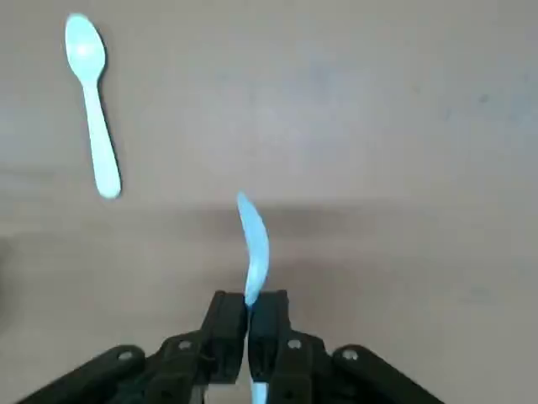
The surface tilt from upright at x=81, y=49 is 87°.
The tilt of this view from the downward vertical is 7°.
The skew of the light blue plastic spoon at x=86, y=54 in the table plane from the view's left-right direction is 86°.
